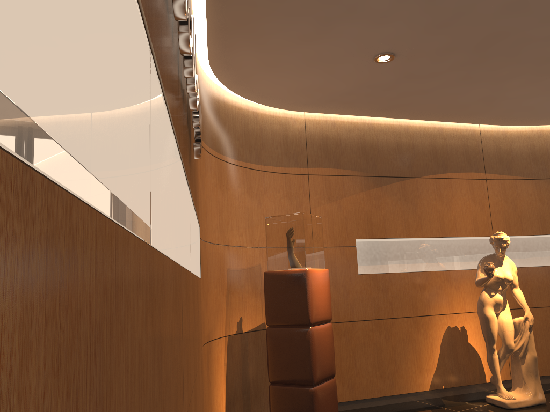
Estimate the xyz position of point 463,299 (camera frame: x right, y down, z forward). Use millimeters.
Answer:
(2289, 1137, 5776)

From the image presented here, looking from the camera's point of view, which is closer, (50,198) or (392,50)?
(50,198)

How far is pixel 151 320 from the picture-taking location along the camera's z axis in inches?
32.9

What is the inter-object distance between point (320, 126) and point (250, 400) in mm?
3085

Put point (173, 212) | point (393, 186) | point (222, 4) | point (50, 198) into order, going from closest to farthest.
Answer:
point (50, 198), point (173, 212), point (222, 4), point (393, 186)

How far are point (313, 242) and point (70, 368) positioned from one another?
4.00 m

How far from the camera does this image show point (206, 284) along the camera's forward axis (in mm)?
3991

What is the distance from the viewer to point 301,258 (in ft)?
13.7

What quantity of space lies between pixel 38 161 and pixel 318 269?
404cm

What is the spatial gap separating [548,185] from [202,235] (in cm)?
488

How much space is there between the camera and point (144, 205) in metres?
0.83

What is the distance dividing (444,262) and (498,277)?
2.41 feet

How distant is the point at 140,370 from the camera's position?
0.71 meters

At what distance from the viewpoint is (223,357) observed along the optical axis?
4.24m

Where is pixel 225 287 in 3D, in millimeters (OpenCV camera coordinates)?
(-461, 756, 4424)

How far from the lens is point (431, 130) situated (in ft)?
19.9

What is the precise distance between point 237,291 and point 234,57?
2.16 meters

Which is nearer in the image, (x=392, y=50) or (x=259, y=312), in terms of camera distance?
(x=392, y=50)

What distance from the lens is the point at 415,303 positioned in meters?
5.57

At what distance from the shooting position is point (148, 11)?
911 mm

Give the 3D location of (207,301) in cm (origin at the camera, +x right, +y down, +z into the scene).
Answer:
(-56, 80, 399)

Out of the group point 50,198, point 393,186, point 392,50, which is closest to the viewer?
point 50,198

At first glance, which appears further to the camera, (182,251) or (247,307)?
(247,307)
